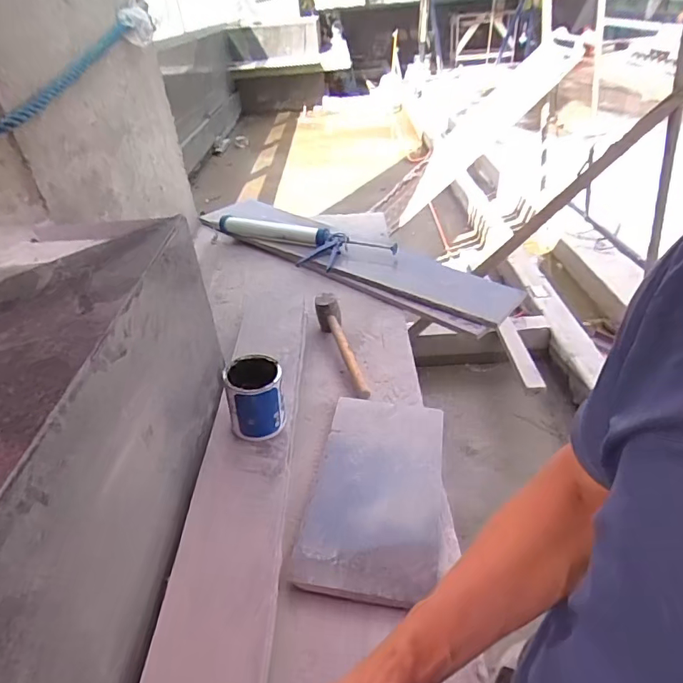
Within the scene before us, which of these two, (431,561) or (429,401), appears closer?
(431,561)

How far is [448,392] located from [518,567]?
6.208 feet

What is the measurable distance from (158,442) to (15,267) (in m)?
0.425

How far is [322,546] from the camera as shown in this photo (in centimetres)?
77.9

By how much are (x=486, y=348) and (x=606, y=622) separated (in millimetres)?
2238

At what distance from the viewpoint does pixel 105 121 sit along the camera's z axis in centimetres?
129.8

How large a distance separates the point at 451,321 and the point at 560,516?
94.5 centimetres

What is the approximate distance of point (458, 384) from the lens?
232.0 centimetres

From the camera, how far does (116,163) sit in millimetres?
1366

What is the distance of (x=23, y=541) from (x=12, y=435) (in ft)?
0.318

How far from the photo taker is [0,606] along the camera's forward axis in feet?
1.310

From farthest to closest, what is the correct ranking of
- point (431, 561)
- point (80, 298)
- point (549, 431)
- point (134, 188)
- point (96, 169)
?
point (549, 431), point (134, 188), point (96, 169), point (431, 561), point (80, 298)

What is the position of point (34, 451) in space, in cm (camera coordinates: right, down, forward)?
(-28.4, 10.1, 45.0)

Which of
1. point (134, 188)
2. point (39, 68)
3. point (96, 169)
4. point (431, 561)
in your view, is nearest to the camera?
point (431, 561)

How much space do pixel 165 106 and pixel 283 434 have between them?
1405 millimetres

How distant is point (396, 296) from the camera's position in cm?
140.6

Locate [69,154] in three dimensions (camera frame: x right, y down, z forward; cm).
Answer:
(-62.1, -42.7, 111.1)

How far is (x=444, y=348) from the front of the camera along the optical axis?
2417 mm

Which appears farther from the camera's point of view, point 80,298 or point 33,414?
point 80,298

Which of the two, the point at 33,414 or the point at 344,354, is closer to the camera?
the point at 33,414

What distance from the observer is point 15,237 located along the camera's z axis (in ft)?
3.459

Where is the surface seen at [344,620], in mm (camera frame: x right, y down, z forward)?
(4, 409, 713)

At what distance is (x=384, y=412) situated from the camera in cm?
104.1
